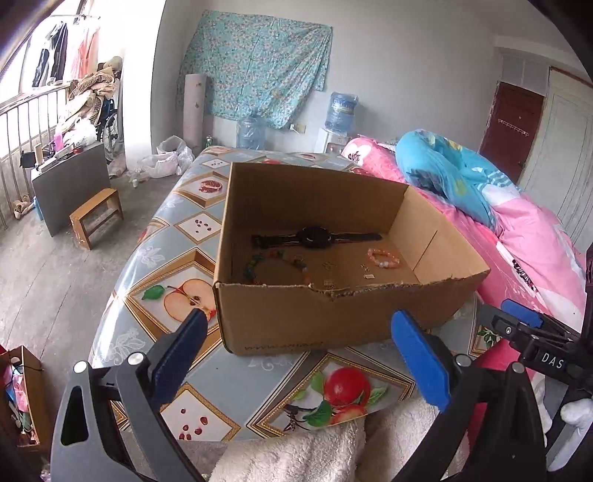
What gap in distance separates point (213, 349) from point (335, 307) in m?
0.137

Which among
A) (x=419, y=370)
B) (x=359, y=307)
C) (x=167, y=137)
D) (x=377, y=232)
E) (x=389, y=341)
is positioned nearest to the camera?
(x=419, y=370)

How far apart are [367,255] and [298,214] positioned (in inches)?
5.23

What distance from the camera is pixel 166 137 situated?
1597mm

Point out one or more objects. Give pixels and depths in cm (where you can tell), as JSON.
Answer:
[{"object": "pink bead bracelet", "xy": [384, 258]}, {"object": "table", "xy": [230, 389], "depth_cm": 18.1}, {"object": "open cardboard box", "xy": [281, 318], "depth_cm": 16.8}, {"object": "wooden stool", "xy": [96, 217]}, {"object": "black watch", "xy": [315, 237], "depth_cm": 35.6}, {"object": "grey cabinet", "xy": [72, 189]}]

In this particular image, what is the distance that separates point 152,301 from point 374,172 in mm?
782

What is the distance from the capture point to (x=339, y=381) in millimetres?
204

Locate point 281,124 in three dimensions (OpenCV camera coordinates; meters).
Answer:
(-0.151, -1.213, 1.956)

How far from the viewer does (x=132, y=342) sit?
184 millimetres

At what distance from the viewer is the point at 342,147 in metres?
1.984

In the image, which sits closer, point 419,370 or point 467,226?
point 419,370

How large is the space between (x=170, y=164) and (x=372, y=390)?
1811mm

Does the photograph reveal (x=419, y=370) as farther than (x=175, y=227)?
No

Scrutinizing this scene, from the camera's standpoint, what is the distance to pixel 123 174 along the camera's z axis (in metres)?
1.431

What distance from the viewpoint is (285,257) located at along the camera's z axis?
0.330 metres

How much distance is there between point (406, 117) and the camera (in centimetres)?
195.6

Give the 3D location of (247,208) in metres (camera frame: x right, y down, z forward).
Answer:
(-0.077, -0.063, 0.342)

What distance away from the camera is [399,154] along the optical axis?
0.636 m
